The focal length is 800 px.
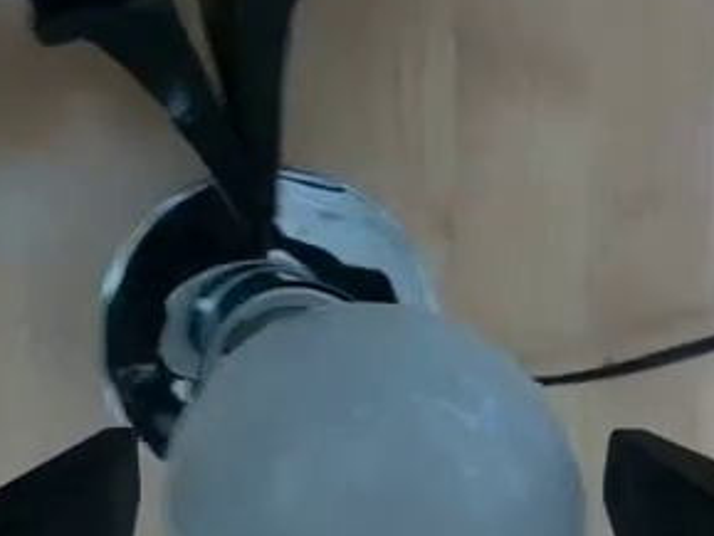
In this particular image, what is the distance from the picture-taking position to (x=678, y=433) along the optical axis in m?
0.283

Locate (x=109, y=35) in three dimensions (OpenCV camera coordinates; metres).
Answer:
(-0.053, -0.049, 0.170)

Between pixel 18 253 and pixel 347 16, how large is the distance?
0.122 meters

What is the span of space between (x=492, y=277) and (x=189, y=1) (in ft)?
0.418

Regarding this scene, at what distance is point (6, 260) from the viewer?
0.757 ft

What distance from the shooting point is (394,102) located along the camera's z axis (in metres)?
0.254

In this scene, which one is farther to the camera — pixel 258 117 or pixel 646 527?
pixel 258 117

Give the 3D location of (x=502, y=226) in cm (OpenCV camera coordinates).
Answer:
(4.6, -1.3, 26.5)

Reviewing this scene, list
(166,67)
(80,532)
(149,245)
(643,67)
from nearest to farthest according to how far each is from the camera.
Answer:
(80,532), (166,67), (149,245), (643,67)

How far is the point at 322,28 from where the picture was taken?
0.815ft

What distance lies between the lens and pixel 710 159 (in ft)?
0.910

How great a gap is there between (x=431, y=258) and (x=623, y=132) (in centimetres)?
7.6

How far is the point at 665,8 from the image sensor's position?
27.0 cm

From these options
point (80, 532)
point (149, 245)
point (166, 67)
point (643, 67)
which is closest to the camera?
point (80, 532)

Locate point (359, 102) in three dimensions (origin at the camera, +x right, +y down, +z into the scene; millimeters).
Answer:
(0, -51, 252)

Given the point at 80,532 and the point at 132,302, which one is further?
the point at 132,302

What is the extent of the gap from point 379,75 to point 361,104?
0.011 metres

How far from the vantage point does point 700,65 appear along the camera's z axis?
27.4 cm

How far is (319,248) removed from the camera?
235 mm

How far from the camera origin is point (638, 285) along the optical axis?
0.276m

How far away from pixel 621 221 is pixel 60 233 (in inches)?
7.08

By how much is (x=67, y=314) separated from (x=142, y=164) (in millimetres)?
51
